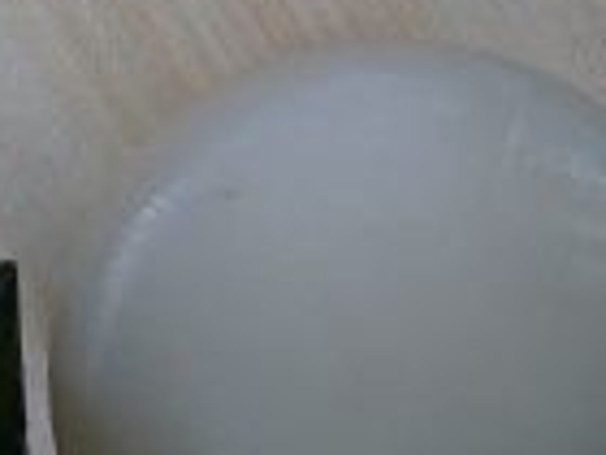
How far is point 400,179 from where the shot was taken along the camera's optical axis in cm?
7.4

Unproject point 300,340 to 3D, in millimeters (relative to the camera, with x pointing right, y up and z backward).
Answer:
(0, -9, -74)

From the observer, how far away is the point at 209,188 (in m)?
0.075

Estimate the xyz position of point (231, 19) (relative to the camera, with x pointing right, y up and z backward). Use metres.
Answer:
(-0.009, 0.025, -0.114)

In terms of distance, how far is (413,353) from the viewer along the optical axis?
0.074 metres

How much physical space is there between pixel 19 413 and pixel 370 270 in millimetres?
40

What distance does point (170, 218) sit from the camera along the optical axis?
75 millimetres

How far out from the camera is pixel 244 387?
7.5 cm

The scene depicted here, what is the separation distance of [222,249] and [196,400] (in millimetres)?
12

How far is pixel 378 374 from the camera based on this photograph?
0.244 feet

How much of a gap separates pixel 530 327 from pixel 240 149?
1.06 inches

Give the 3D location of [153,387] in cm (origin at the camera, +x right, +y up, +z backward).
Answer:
(-1.2, -1.3, -7.5)

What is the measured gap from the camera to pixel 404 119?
7.5 centimetres

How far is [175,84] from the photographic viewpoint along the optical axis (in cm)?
11.4

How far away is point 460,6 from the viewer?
115 millimetres
